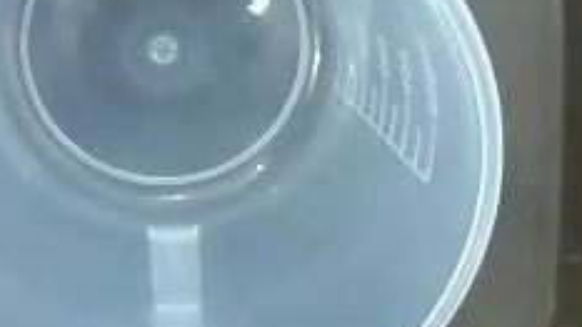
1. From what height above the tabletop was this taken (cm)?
23.9
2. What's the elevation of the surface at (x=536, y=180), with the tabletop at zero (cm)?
0.0
